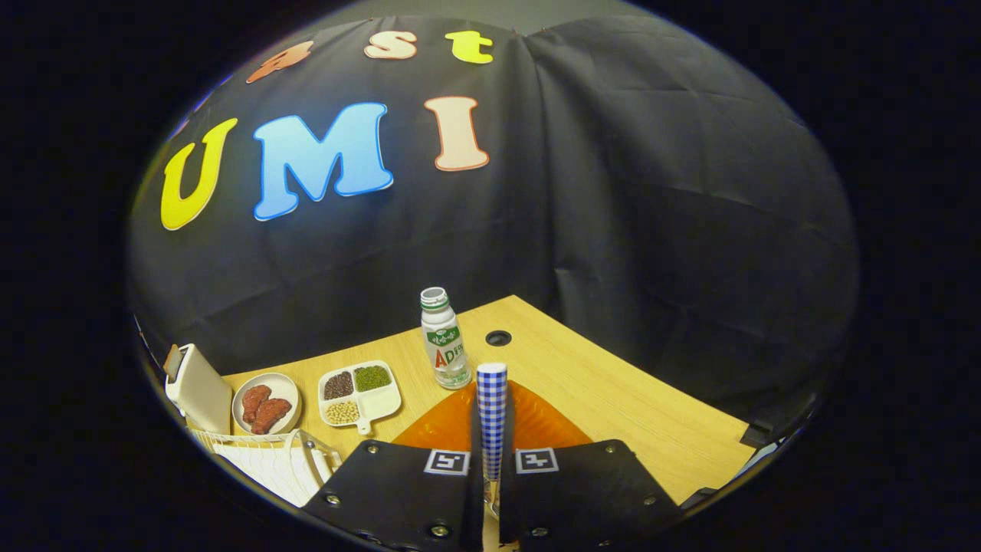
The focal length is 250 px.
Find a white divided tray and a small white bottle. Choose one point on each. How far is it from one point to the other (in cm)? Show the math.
White divided tray: pixel (383, 400), depth: about 33.2 cm
Small white bottle: pixel (444, 337), depth: about 31.6 cm
Gap in the image plane: about 17.3 cm
Depth gap = 33.2 - 31.6 = 1.6 cm
Total distance = sqrt(gap in the image plane^2 + depth gap^2) = sqrt(17.3^2 + 1.6^2) = 17.4 cm
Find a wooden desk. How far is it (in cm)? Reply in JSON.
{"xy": [628, 399], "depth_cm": 31.4}
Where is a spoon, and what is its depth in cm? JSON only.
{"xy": [491, 417], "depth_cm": 9.9}
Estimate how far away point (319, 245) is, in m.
0.470
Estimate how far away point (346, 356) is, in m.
0.443
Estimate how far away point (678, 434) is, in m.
0.219
